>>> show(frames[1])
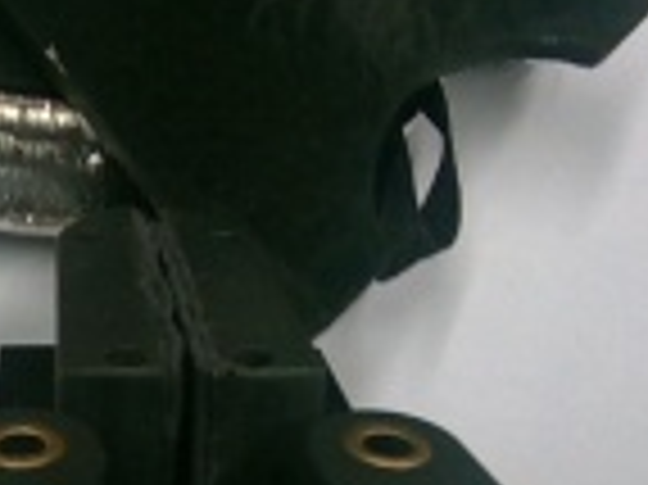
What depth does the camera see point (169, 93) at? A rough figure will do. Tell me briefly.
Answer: About 0.11 metres from the camera.
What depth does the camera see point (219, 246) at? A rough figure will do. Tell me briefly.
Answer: The depth is 0.10 metres.
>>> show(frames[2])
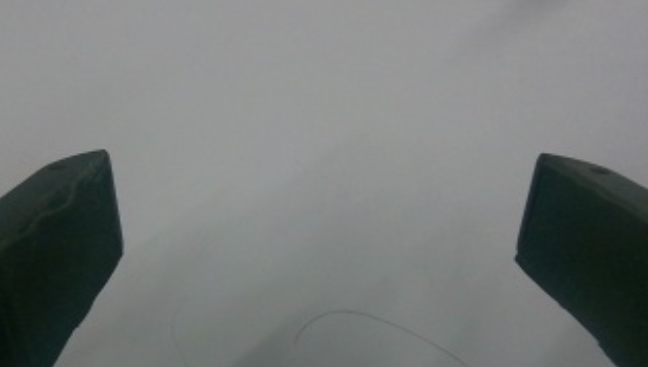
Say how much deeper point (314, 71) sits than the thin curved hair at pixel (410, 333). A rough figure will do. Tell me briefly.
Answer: Roughly 0.07 metres.
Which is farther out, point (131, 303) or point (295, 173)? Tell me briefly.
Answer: Point (295, 173), by depth.
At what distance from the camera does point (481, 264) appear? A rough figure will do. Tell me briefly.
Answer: The camera is 0.14 metres from point (481, 264).
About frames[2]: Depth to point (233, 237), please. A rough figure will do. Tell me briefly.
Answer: The depth is 0.15 metres.
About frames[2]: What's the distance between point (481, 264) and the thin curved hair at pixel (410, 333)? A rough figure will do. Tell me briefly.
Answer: roughly 0.03 metres
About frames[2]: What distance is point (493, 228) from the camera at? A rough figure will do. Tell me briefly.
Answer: Somewhere near 0.15 metres.
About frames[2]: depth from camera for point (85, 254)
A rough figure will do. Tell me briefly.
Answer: About 0.08 metres.
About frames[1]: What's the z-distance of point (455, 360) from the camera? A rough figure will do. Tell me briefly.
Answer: 0.12 metres, roughly.
